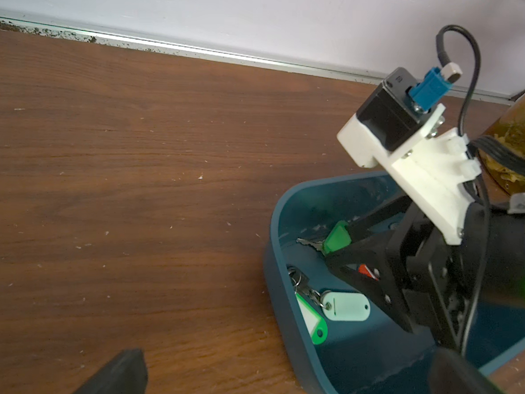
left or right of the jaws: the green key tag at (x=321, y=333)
Right, I think.
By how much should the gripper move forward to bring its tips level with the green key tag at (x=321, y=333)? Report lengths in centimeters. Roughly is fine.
I'd say 11 cm.
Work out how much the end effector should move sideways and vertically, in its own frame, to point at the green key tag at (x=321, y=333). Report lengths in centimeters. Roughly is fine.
It's 3 cm to the right and 13 cm down.
